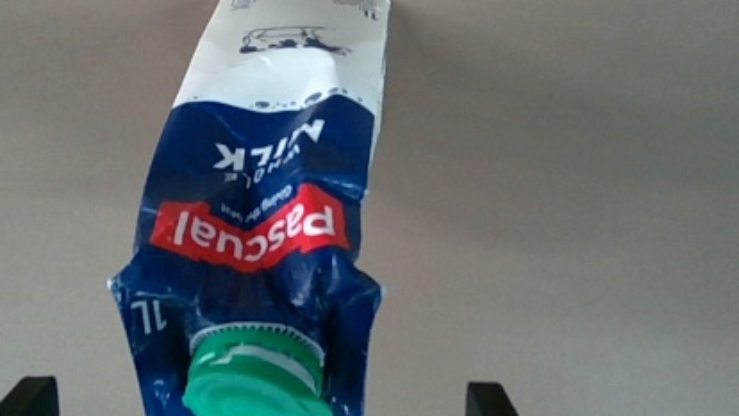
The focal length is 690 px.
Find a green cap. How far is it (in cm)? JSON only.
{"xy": [252, 390], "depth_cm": 14.4}
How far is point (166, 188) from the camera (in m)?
0.18
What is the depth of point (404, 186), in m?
0.35
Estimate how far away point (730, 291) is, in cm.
37.1
